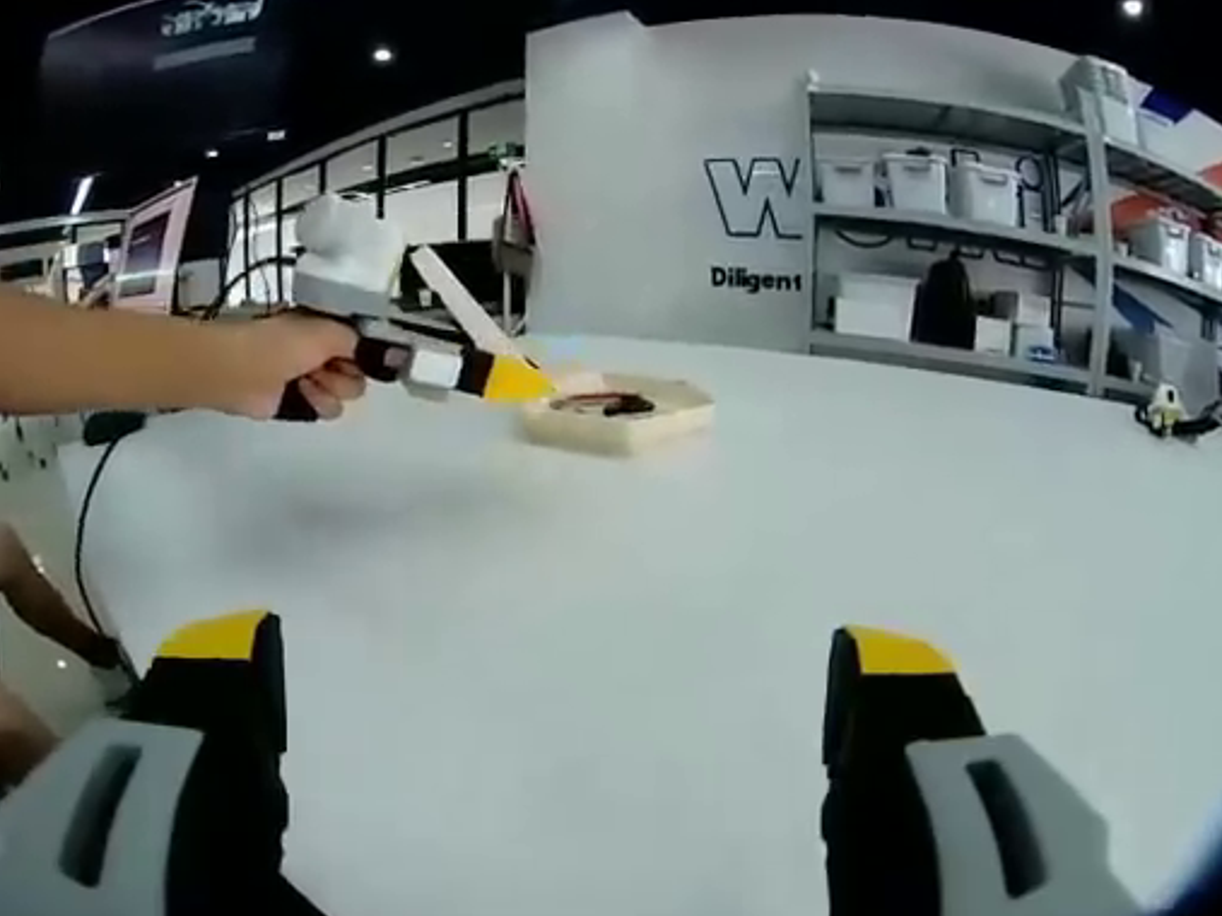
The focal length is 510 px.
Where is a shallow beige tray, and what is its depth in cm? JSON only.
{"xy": [627, 430], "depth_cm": 43.4}
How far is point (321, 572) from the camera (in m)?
0.261
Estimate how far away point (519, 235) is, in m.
2.664
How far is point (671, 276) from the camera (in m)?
2.669
